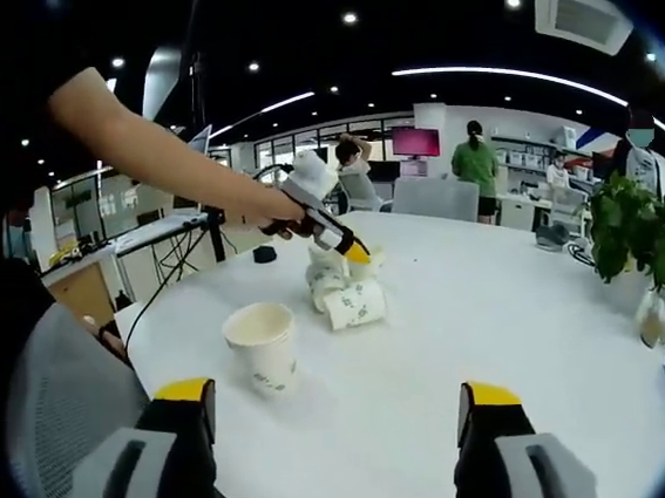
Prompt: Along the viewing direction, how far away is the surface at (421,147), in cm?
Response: 275.0 cm.

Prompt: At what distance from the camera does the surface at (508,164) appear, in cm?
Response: 362.4 cm.

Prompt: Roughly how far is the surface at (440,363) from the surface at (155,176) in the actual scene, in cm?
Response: 44.0 cm.

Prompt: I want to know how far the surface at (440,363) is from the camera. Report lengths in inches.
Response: 10.5 in.

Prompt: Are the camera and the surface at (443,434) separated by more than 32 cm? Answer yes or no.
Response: No.

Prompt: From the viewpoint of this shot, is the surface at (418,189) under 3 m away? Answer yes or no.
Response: Yes.

